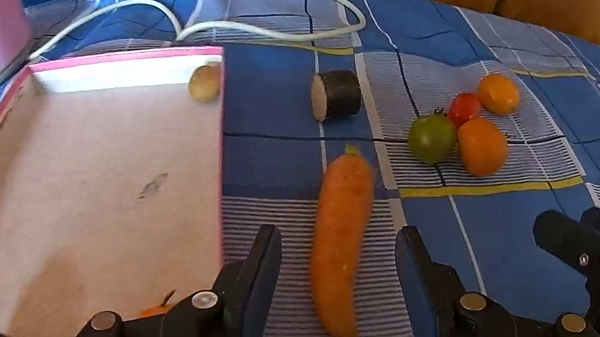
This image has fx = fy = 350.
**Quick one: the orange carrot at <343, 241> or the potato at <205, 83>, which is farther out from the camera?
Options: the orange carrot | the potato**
the potato

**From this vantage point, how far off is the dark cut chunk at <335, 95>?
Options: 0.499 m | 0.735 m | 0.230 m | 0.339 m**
0.230 m

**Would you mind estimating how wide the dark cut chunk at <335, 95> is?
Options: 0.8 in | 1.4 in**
1.4 in

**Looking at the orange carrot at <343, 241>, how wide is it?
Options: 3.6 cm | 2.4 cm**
2.4 cm

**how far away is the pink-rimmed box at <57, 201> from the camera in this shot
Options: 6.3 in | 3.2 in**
6.3 in

